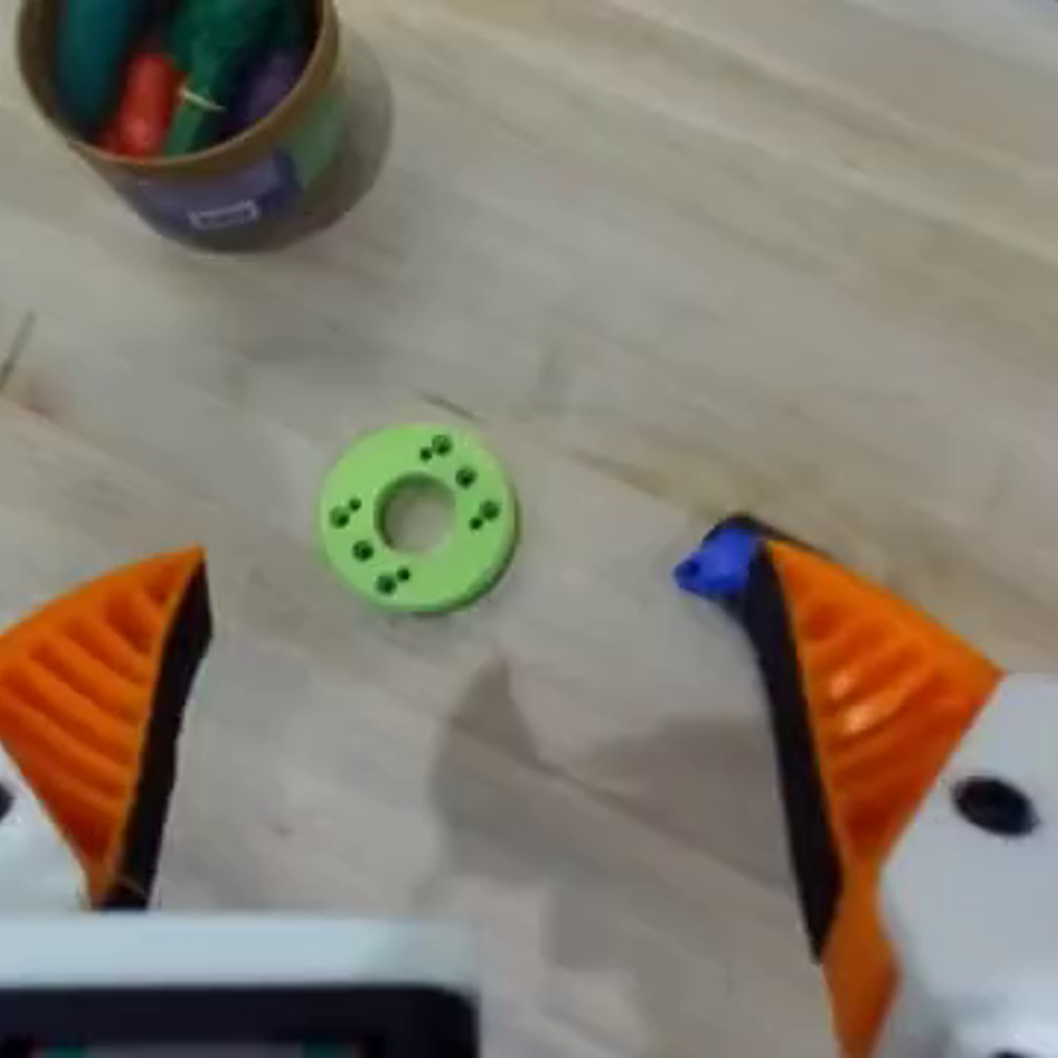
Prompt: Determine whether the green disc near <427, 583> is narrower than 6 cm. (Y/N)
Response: N

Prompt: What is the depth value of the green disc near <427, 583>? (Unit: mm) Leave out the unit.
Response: 479

